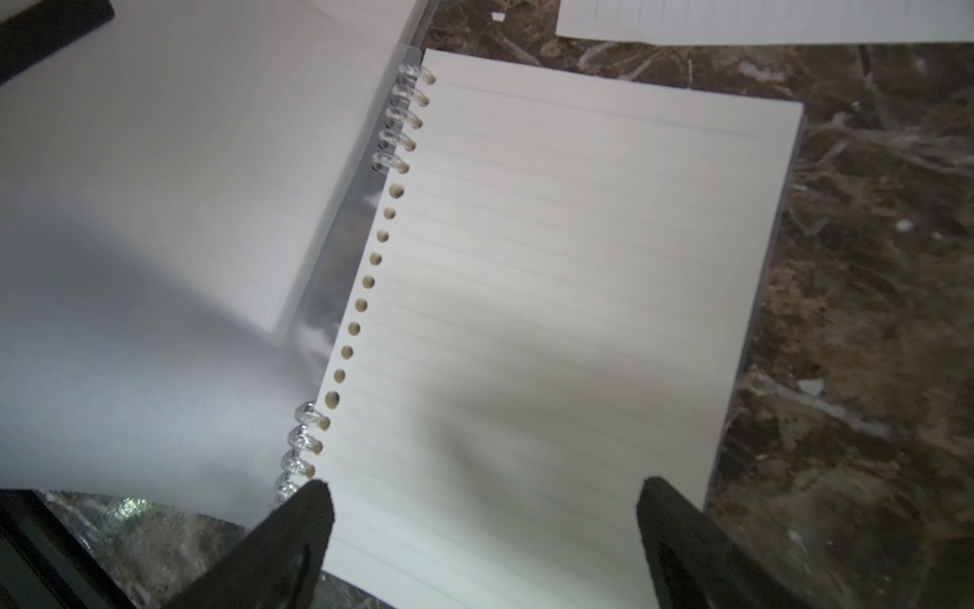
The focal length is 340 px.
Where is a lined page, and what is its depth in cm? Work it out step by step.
Position in the image: (535, 358)
Opposite edges: (352, 293), (731, 390)
Span in pixels = sqrt((731 - 352)^2 + (390 - 293)^2) = 391 px
Real span: about 14.8 cm
Distance from the camera = focal length * real span / span in pixels = 340 * 14.8 / 391 = 12.9 cm
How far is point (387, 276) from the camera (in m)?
0.144
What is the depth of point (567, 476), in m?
0.125
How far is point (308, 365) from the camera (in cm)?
15.0
